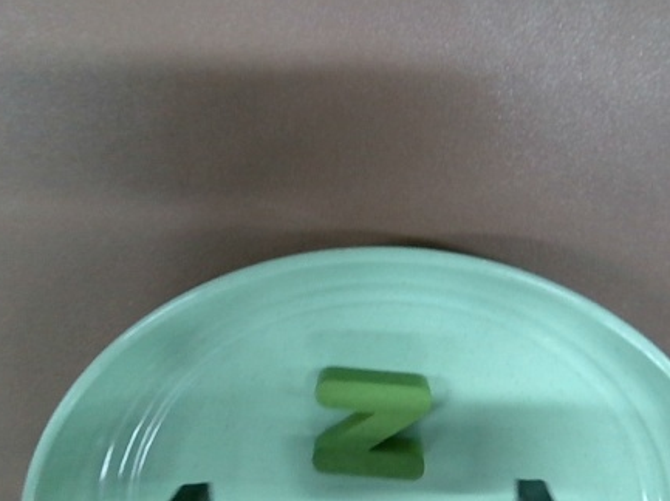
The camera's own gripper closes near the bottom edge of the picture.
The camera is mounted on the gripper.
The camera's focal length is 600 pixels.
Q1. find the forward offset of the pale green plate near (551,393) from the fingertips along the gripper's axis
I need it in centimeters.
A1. About 0.6 centimeters.

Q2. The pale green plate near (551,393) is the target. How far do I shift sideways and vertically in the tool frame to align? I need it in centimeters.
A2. Right by 5.2 centimeters, up by 2.8 centimeters.

